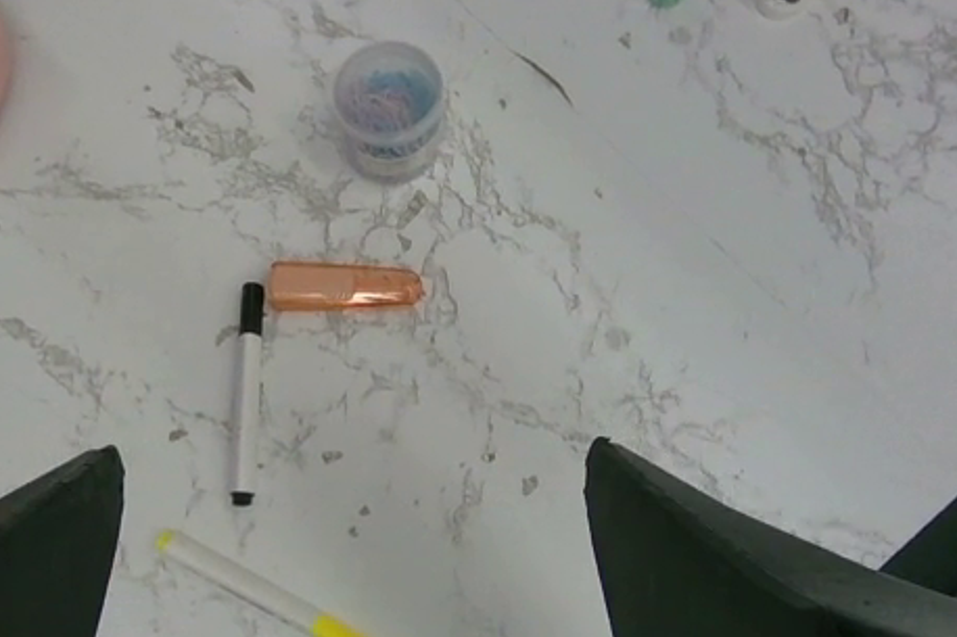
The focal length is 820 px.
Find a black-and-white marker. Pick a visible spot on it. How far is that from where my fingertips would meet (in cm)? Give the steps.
Where the fingertips would meet: pixel (349, 462), depth ≈ 14.9 cm
Black-and-white marker: pixel (251, 299), depth ≈ 45.4 cm
Forward = object depth - fingertip depth = 45.4 - 14.9 = 30.5 cm
Right of the fingertips ≈ -5.8 cm
Down from the fingertips ≈ -5.2 cm
Straight-line distance = √(forward² + right² + down²) = √(30.5² + (-5.8)² + (-5.2)²) = 31.5 cm
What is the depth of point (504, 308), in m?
0.45
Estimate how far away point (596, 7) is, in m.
0.49
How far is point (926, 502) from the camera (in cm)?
40.5
